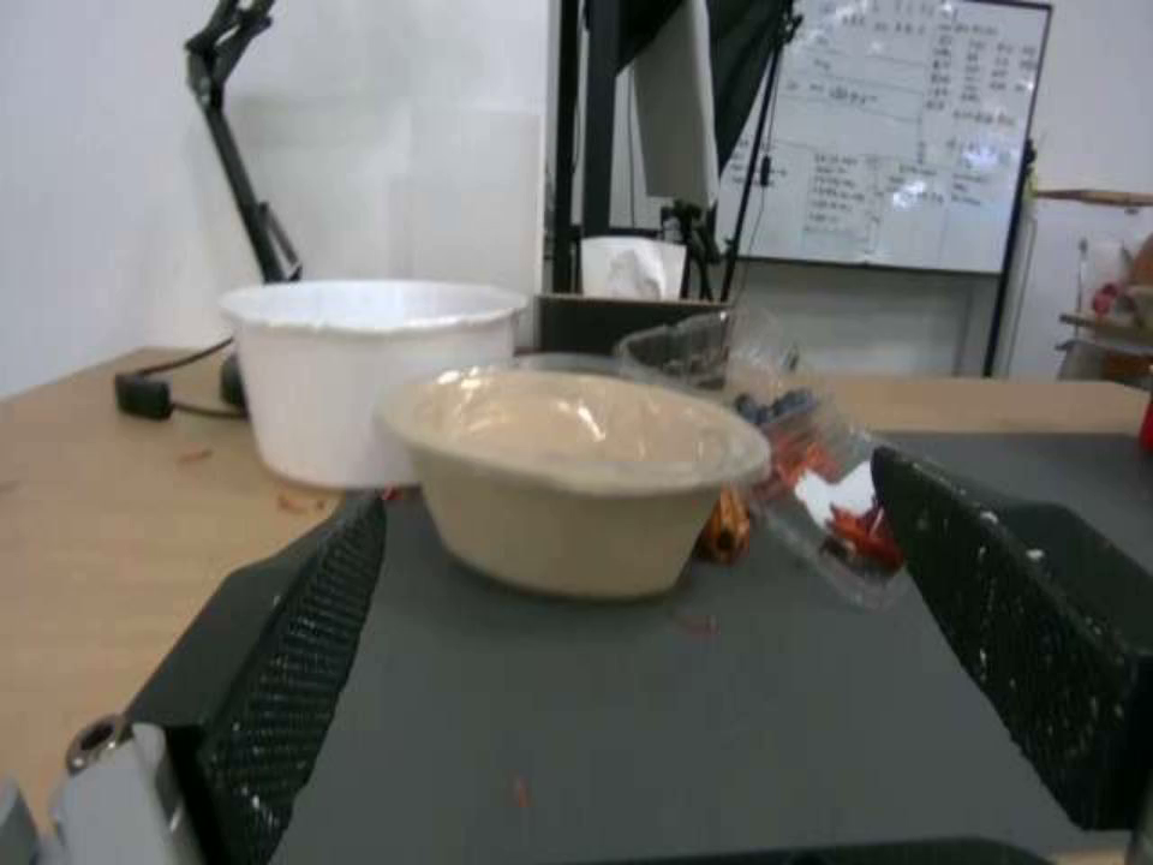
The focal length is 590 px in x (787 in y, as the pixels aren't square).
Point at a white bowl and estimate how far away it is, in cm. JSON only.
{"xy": [326, 350], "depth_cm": 36.3}
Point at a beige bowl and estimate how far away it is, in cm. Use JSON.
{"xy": [571, 484], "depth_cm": 25.1}
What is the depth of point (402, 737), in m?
0.225
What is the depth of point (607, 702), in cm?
24.7
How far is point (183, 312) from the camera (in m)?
0.726
